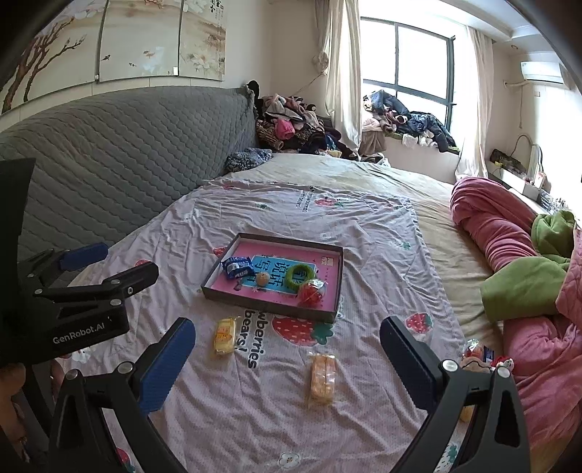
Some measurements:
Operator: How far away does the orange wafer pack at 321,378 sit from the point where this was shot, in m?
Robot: 0.311m
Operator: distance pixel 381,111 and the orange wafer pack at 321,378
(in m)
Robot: 2.986m
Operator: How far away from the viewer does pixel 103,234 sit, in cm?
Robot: 60.1cm
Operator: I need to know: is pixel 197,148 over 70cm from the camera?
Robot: Yep
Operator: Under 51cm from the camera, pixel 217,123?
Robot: Nope
